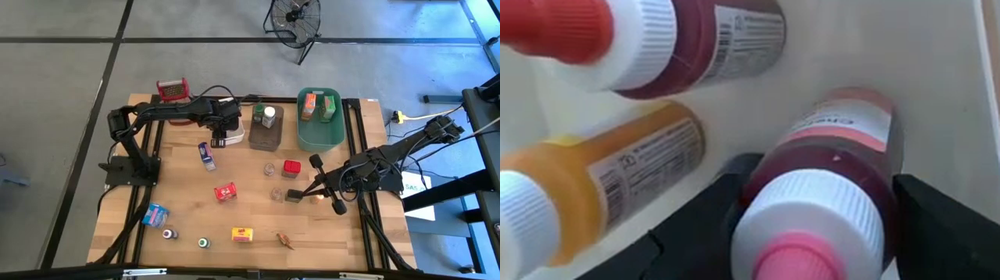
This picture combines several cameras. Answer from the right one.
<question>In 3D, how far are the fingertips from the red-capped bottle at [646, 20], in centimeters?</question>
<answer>5.2</answer>
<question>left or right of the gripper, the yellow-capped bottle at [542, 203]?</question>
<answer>left</answer>
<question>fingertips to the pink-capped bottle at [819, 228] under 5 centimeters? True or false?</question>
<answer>true</answer>
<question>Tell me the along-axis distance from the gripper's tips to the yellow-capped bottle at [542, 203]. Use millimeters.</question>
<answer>10</answer>
